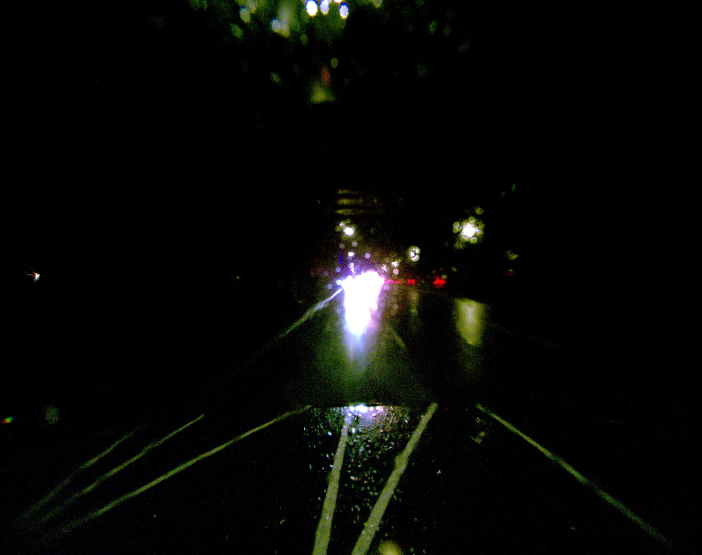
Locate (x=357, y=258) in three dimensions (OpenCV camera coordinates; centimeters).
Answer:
(127, -519, 5765)

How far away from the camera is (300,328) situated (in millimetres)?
8404

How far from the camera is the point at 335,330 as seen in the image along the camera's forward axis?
7792 millimetres

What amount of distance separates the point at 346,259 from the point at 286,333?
172 feet

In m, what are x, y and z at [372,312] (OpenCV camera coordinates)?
(0.99, 1.56, 12.04)

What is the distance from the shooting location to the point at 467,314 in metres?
10.3

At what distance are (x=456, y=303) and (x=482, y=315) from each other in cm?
437

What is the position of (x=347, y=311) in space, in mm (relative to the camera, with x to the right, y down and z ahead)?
(-261, 1543, 12062)

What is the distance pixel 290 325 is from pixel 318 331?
0.97 meters

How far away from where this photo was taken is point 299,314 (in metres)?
10.1

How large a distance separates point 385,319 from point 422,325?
5.40ft

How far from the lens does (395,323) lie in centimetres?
892

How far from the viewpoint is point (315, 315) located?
11.3m

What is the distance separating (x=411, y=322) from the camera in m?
9.09

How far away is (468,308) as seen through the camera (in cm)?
1214

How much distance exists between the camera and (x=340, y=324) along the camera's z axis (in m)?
8.75
